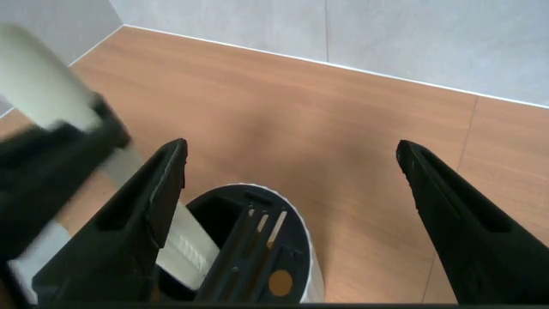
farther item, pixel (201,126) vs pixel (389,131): Pixel (201,126).
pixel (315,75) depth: 69.8 cm.
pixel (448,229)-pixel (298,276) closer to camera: Pixel (448,229).
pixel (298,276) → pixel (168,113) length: 61.2 cm.
